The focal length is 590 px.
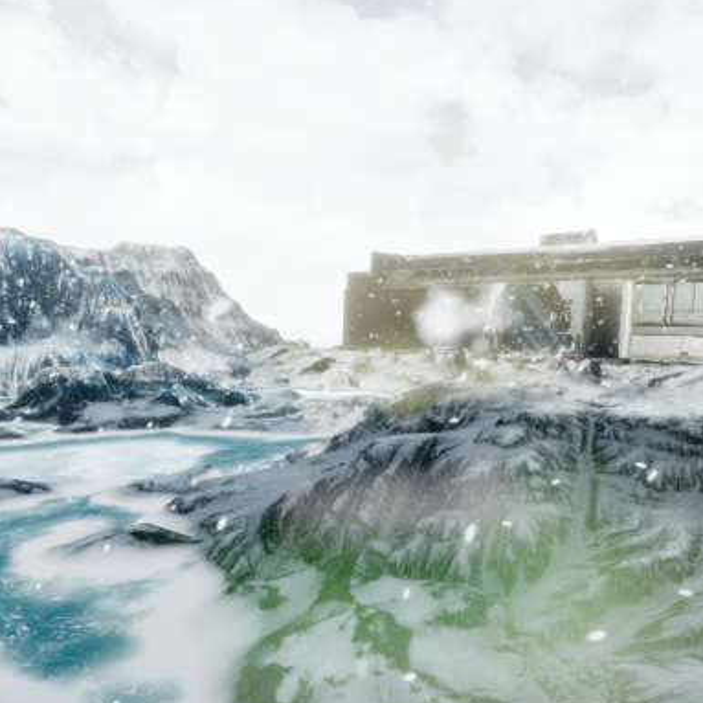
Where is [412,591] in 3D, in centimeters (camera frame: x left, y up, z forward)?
(-42, -167, 386)

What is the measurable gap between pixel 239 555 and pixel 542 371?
48.8ft

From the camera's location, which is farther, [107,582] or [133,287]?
[133,287]

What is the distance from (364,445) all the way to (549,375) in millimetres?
12208

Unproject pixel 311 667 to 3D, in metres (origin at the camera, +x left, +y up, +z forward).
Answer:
(0.24, -1.90, 3.38)

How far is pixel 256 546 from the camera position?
529 centimetres

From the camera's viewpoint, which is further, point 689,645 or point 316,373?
point 316,373

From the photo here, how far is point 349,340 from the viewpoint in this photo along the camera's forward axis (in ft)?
97.3

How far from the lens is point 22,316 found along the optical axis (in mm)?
23127

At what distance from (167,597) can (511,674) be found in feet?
10.4

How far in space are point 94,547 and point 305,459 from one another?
3.28 metres

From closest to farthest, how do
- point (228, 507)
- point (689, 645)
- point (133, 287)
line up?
1. point (689, 645)
2. point (228, 507)
3. point (133, 287)

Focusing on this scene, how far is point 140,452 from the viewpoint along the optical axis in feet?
38.0

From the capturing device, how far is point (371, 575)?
414 centimetres

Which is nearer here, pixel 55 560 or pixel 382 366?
pixel 55 560

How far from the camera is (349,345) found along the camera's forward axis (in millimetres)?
28977

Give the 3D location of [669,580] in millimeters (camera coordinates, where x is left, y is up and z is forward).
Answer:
(-2031, -1464, 3348)

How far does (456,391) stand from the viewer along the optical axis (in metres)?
7.39

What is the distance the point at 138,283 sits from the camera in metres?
28.6

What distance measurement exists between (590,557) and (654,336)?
17658 millimetres

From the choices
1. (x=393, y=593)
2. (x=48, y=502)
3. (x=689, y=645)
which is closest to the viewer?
(x=689, y=645)

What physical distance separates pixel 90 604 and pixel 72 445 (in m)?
7.31

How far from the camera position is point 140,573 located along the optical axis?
5.51m
